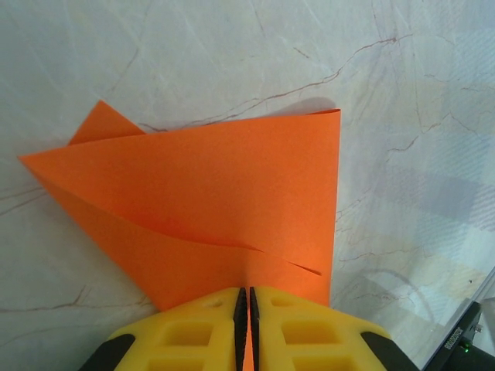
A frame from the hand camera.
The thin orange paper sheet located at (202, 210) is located 36 millimetres from the end effector's fingertips.
